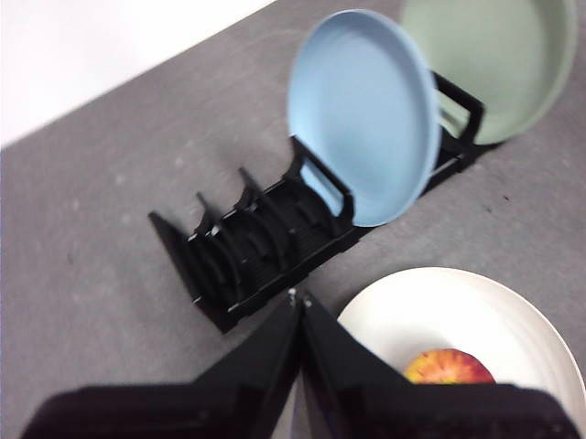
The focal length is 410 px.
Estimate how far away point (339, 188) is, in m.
0.402
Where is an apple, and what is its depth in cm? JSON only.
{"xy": [436, 366], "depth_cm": 30.2}
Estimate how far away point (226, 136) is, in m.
0.572
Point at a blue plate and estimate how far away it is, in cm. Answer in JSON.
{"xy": [363, 109], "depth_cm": 41.5}
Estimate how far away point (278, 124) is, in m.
0.568
